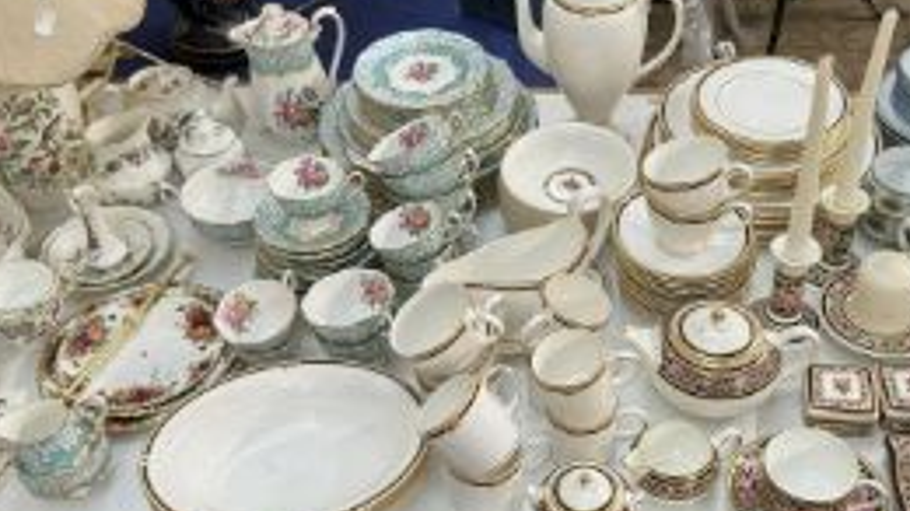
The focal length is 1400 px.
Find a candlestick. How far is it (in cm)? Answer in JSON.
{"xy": [810, 159], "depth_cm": 134.5}
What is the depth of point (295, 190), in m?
1.490
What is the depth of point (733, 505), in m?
1.325
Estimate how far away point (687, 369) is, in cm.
135.7
